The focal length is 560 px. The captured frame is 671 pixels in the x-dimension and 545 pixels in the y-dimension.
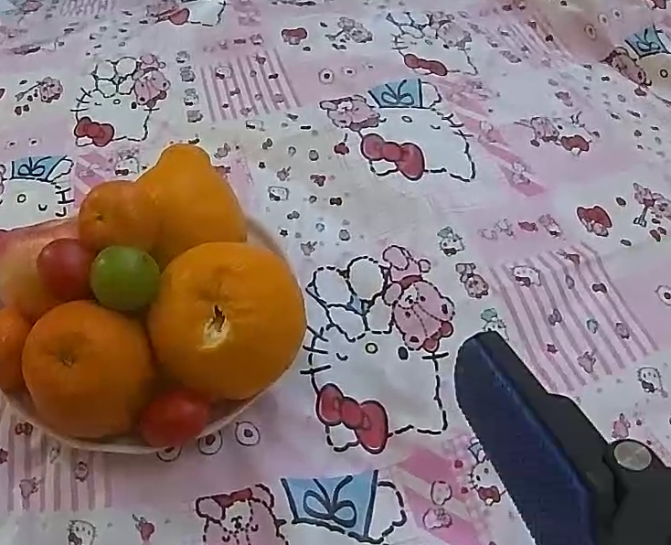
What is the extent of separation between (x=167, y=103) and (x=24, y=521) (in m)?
0.397

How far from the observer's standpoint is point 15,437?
0.281 metres

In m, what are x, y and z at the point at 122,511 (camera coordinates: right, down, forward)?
(-0.105, 0.132, 0.267)

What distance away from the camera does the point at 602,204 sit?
40.5 cm

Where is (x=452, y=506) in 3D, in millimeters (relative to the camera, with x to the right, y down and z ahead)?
(65, 122, 274)

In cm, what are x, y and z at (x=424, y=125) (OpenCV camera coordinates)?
(7.8, -12.1, 46.5)

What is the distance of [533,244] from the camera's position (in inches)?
15.01

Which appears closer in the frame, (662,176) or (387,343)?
(387,343)

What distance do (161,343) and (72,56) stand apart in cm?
44.6

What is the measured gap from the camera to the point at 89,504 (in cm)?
26.7

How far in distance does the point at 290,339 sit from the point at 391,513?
4.24 inches

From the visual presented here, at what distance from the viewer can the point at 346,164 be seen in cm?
43.8

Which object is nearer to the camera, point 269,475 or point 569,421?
point 569,421

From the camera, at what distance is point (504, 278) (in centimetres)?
36.1

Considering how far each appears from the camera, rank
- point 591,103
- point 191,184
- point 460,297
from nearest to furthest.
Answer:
1. point 191,184
2. point 460,297
3. point 591,103

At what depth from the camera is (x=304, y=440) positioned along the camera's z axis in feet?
0.992

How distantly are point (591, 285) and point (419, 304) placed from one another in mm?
121

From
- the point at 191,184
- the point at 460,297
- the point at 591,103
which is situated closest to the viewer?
the point at 191,184

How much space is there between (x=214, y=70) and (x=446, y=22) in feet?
0.893

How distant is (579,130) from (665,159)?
0.089 m

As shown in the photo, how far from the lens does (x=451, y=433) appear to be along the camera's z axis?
0.300 metres

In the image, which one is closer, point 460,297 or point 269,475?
point 269,475

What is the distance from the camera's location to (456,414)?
310 millimetres
